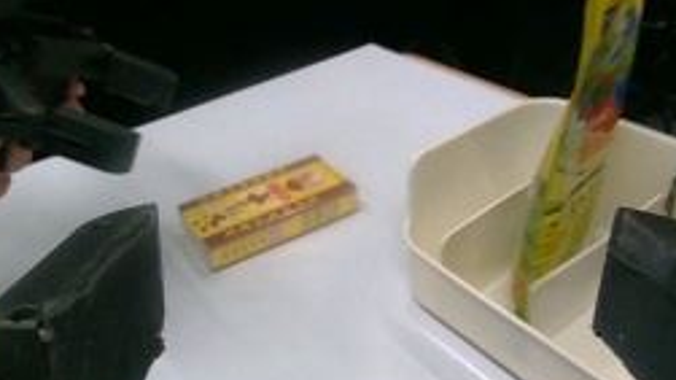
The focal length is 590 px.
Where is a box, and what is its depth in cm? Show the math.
Location: (262, 211)
Endpoints: (196, 238), (346, 178)
Size in pixels = sqrt((346 - 196)**2 + (238 - 178)**2) = 162 px
True size ~ 12.0 cm
Distance = focal length * true size / size in pixels = 590 * 12.0 / 162 = 43.7 cm
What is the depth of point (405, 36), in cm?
165.0
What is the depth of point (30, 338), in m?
0.062
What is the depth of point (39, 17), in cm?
32.6
